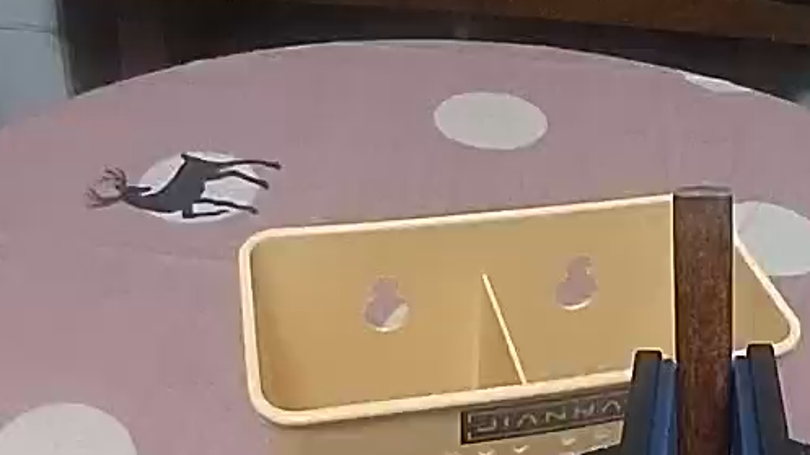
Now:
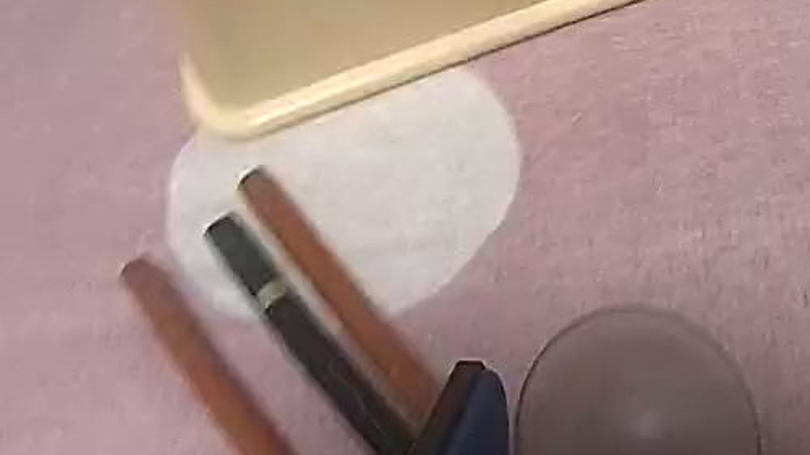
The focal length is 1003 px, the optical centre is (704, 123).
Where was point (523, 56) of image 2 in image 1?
out of view
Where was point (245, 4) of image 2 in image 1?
out of view
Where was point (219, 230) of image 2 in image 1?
out of view
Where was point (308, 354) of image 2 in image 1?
out of view
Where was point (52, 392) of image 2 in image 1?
out of view
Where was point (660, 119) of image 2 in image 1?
out of view
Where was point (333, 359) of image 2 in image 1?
out of view
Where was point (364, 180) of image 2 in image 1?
out of view
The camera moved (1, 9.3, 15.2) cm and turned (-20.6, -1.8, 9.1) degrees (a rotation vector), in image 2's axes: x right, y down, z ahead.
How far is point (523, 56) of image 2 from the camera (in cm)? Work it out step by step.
In image 1: out of view, so can't triangulate
Depth: about 20.4 cm
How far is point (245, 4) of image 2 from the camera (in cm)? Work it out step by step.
In image 1: out of view, so can't triangulate
Depth: about 16.9 cm
